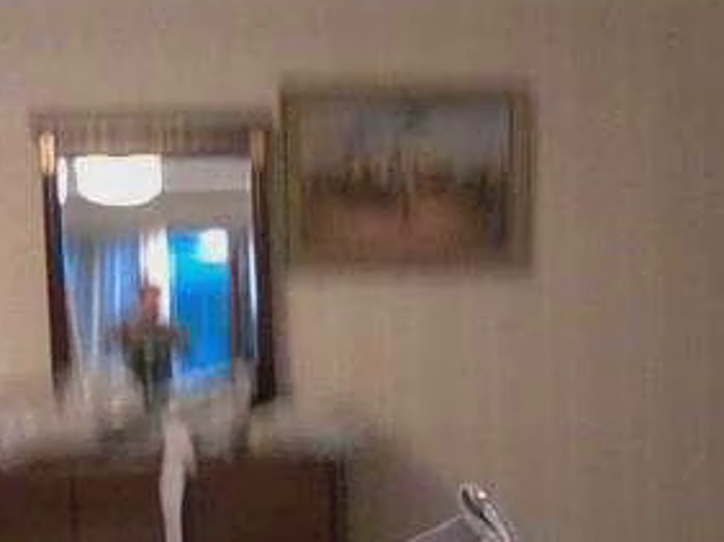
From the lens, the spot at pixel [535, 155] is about 3.4 metres away.
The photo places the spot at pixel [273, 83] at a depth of 3.4 metres.
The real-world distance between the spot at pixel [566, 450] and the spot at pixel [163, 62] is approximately 1.8 metres.
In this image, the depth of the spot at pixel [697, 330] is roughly 3.4 metres.
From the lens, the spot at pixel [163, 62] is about 3.4 metres away.
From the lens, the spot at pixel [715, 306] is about 3.4 metres away.
